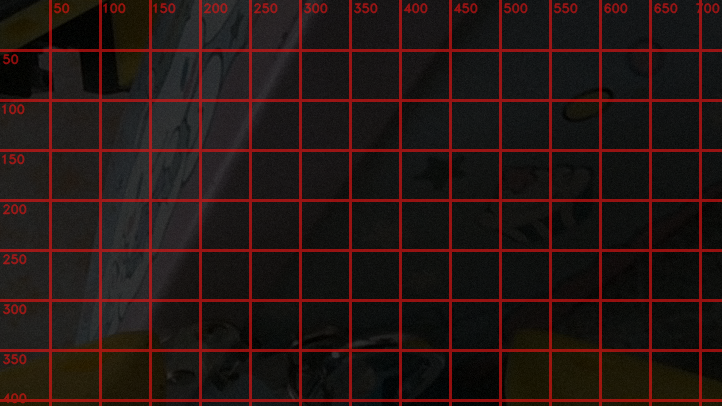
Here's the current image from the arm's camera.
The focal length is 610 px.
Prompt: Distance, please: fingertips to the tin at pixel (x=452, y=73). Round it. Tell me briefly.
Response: 0.05 m from the fingertips.

